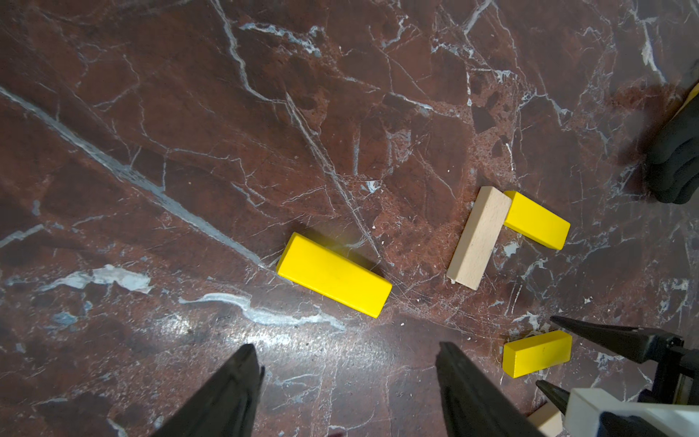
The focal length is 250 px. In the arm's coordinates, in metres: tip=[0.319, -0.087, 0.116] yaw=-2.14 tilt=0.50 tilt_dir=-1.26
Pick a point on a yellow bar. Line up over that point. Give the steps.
Yellow bar: pixel (311, 266)
Where the gripper would land: (307, 280)
Error right in the image ≈ 0.003 m
Error up in the image ≈ 0.009 m
Image right, in the arm's axes = (cos(yaw), sin(yaw)) = (cos(-2.14), sin(-2.14)) = (-0.539, -0.842)
Image up, in the arm's axes = (-sin(yaw), cos(yaw)) = (0.842, -0.539)
Move = error right × image right + error up × image up = 0.003 × (-0.539, -0.842) + 0.009 × (0.842, -0.539) = (0.006, -0.007) m
Goal = tip + move = (0.319, -0.087) + (0.006, -0.007) = (0.325, -0.094) m
Distance to move = √(0.006² + (-0.007)²) = 0.009 m
Lined up to begin with (within 0.02 m)? 0.009 < 0.02, so yes
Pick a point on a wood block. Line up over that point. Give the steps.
Wood block: pixel (491, 205)
Where the gripper would land: (307, 280)
Error right in the image ≈ 0.173 m
Error up in the image ≈ 0.048 m
Image right, in the arm's axes = (cos(yaw), sin(yaw)) = (cos(-2.14), sin(-2.14)) = (-0.539, -0.842)
Image up, in the arm's axes = (-sin(yaw), cos(yaw)) = (0.842, -0.539)
Move = error right × image right + error up × image up = 0.173 × (-0.539, -0.842) + 0.048 × (0.842, -0.539) = (-0.053, -0.172) m
Goal = tip + move = (0.319, -0.087) + (-0.053, -0.172) = (0.266, -0.259) m
Distance to move = √((-0.053)² + (-0.172)²) = 0.180 m
Lined up to begin with (within 0.02 m)? 0.180 ≥ 0.02, so no
